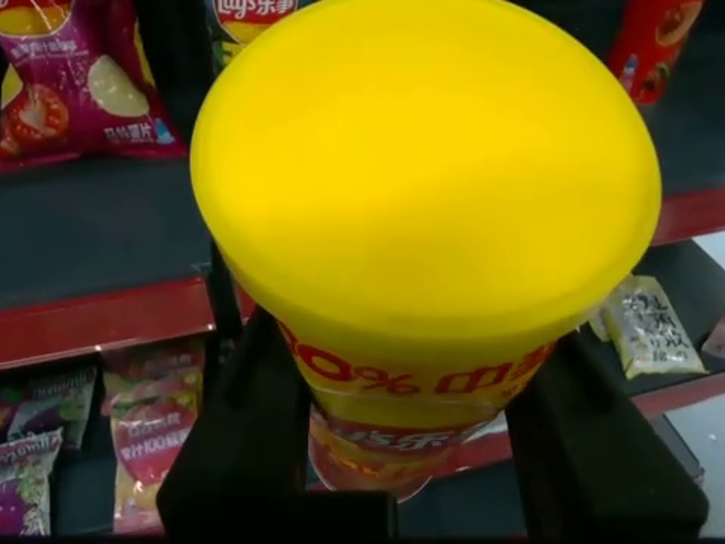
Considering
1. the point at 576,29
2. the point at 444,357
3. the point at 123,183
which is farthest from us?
the point at 576,29

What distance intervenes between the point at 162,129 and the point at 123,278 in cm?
16.3

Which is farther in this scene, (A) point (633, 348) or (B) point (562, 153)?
(A) point (633, 348)

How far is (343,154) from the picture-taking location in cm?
6.2

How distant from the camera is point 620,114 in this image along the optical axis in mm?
66

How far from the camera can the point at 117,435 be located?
63.9 cm

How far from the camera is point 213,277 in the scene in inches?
13.18

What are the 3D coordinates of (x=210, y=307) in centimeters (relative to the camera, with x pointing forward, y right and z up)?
(33.6, -10.4, -2.5)

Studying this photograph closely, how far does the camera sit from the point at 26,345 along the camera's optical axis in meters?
0.319

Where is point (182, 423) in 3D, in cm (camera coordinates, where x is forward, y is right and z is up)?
(64.8, -24.0, -20.3)

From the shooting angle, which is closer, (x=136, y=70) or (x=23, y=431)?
(x=136, y=70)

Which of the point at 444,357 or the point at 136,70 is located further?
the point at 136,70

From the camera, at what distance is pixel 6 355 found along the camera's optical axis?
319mm

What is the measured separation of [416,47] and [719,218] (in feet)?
1.481

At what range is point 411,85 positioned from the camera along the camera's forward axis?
67 millimetres

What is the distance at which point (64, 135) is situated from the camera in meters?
0.406

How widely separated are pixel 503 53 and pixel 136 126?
0.418 meters

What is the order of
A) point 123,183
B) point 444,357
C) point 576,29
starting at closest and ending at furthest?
point 444,357
point 123,183
point 576,29

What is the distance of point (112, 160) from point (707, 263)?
3.334ft

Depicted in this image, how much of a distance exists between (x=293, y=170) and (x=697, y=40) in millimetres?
788

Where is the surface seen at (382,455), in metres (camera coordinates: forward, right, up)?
(0.099, 0.004, -0.038)

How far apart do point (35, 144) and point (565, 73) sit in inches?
18.21

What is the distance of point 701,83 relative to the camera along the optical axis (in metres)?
0.545
